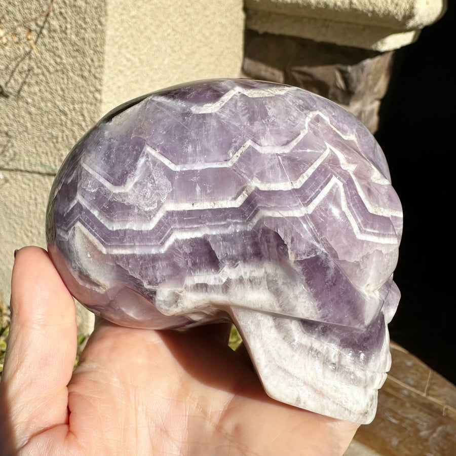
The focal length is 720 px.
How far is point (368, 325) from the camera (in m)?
0.249
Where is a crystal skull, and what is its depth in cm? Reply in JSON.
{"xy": [241, 231], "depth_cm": 23.9}
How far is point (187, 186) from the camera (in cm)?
24.0
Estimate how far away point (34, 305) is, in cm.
25.8
